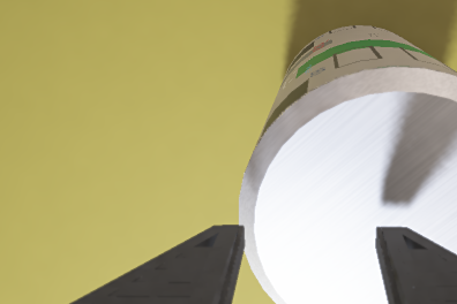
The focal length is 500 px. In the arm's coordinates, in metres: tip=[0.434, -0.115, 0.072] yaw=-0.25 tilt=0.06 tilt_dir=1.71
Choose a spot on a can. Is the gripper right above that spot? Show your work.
Can: pixel (384, 171)
Where the gripper would land: (310, 224)
Gap right in the picture ≈ 0.014 m
Gap up in the picture ≈ 0.012 m
Picture right, in the arm's axes = (cos(yaw), sin(yaw)) = (cos(-0.25), sin(-0.25)) = (0.969, -0.247)
Picture up, in the arm's axes = (-sin(yaw), cos(yaw)) = (0.247, 0.969)
Move = gap right × picture right + gap up × picture up = 0.014 × (0.969, -0.247) + 0.012 × (0.247, 0.969) = (0.017, 0.008) m
Target = tip + move = (0.434, -0.115) + (0.017, 0.008) = (0.451, -0.107) m
Length of the move = √(0.017² + 0.008²) = 0.019 m
Lined up (within 0.02 m)? 0.019 < 0.02, so yes
